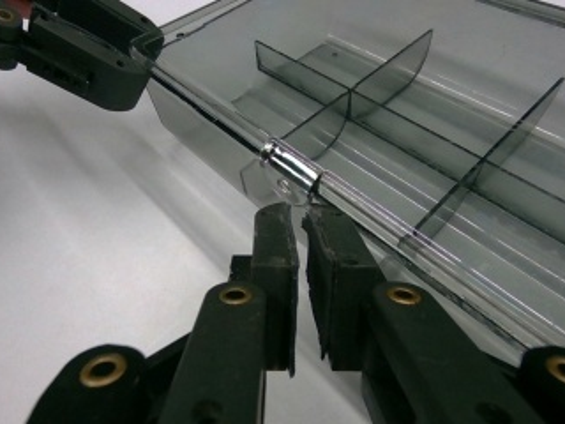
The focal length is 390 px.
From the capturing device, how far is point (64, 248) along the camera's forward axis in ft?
0.516

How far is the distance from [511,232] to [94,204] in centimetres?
17.2

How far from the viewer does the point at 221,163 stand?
15.1 centimetres

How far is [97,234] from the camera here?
0.526 ft

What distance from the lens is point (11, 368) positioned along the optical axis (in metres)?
0.130

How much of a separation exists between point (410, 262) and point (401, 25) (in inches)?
6.24

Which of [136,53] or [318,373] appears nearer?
[318,373]

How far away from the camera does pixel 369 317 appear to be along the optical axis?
2.60 inches

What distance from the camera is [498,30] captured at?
0.536 ft

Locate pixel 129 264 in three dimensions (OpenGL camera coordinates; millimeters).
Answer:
(-61, -21, -151)

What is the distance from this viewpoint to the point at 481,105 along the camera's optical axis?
187 millimetres

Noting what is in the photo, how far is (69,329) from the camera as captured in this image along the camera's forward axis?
0.448 feet

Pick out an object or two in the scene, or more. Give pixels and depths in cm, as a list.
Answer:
- latch (292, 166): 9.6 cm

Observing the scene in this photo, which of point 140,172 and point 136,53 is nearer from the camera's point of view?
point 136,53

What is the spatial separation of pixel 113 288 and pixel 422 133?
0.433ft

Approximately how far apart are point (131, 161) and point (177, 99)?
0.060 meters

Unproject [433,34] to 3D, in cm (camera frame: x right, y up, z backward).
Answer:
(7.2, 8.5, -18.6)

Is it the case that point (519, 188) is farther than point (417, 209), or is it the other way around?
point (417, 209)
